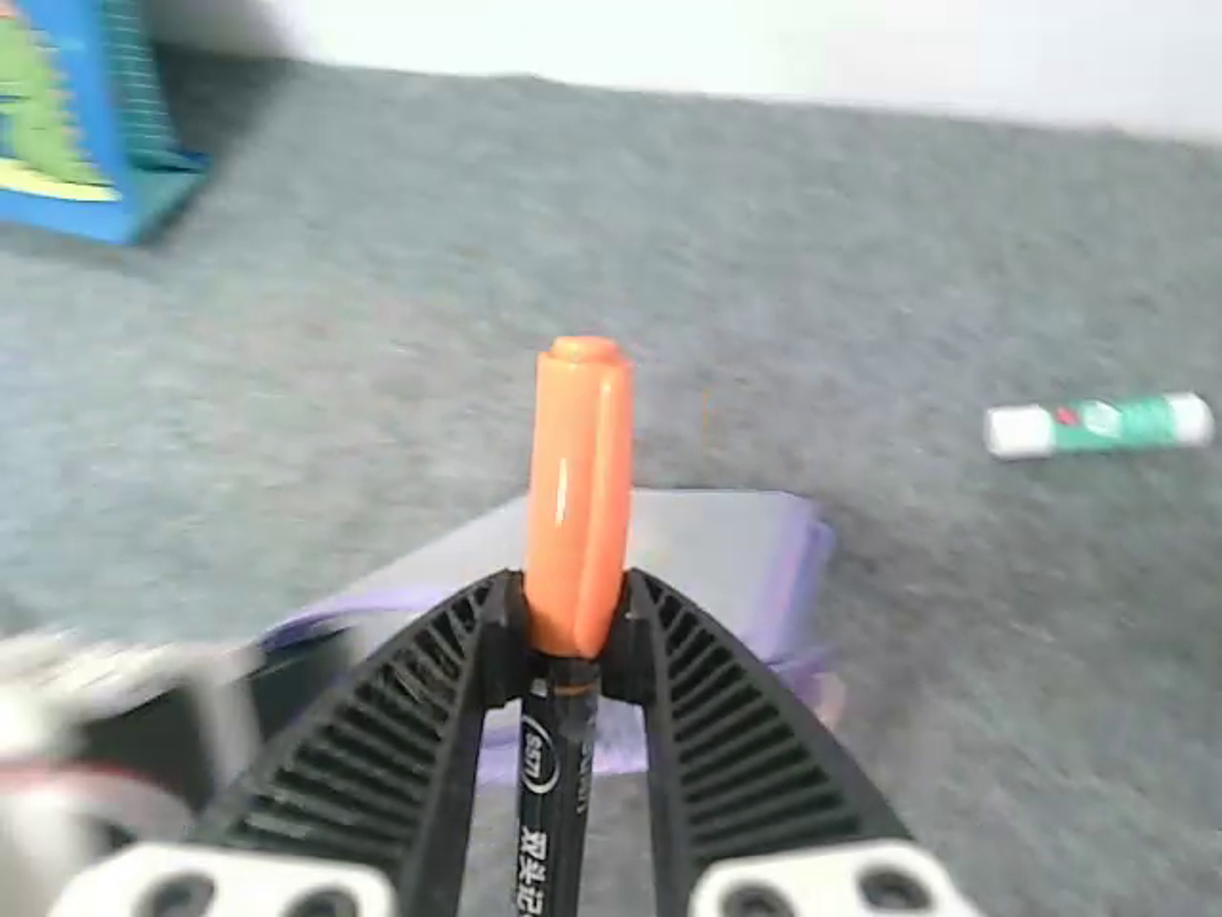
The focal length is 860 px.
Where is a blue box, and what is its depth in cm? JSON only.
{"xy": [79, 115], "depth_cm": 48.9}
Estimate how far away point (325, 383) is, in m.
0.463
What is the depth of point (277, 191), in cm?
53.1
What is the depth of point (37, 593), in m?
0.442
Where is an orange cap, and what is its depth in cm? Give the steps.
Pixel: (583, 478)
Edges: (569, 658), (590, 336)
Size in the image = √((590 − 569)² + (658 − 336)²) = 323 px
True size ≈ 4.6 cm
Distance = focal length × true size / size in the image = 860 × 4.6 / 323 = 12.2 cm
